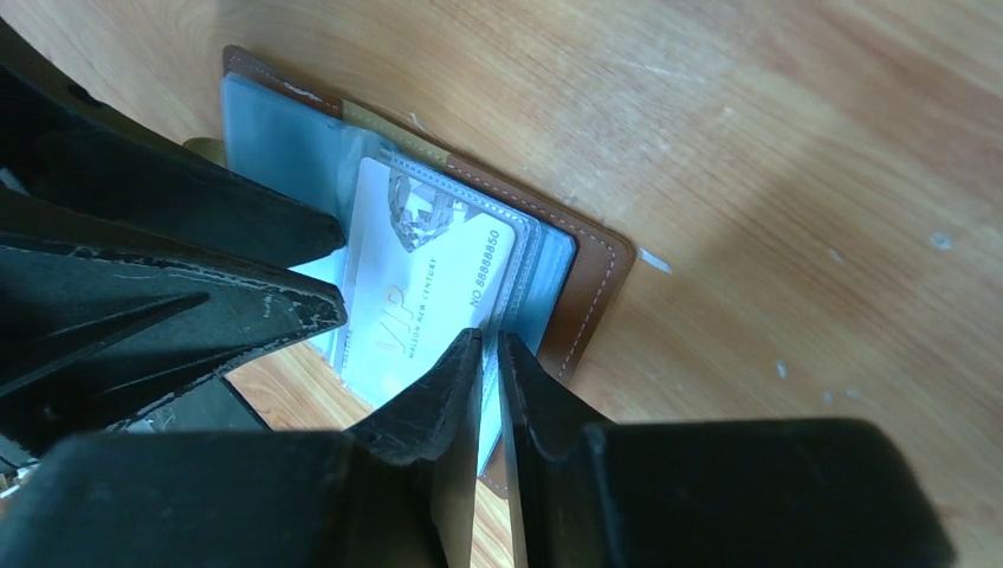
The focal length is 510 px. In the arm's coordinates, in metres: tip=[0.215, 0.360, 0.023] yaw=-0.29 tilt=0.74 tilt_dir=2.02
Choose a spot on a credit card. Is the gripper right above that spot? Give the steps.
Credit card: pixel (421, 278)
Going straight down, the gripper lands at: (498, 326)
Gap right in the picture ≈ -0.022 m
Gap up in the picture ≈ 0.015 m
Picture right, in the arm's axes = (cos(yaw), sin(yaw)) = (cos(-0.29), sin(-0.29)) = (0.958, -0.286)
Picture up, in the arm's axes = (-sin(yaw), cos(yaw)) = (0.286, 0.958)
Move = gap right · picture right + gap up · picture up = -0.022 · (0.958, -0.286) + 0.015 · (0.286, 0.958) = (-0.017, 0.021) m
Goal = tip + move = (0.215, 0.360) + (-0.017, 0.021) = (0.198, 0.381) m
Distance to move = √((-0.017)² + 0.021²) = 0.027 m
Lined up (within 0.02 m)? 0.027 ≥ 0.02, so no
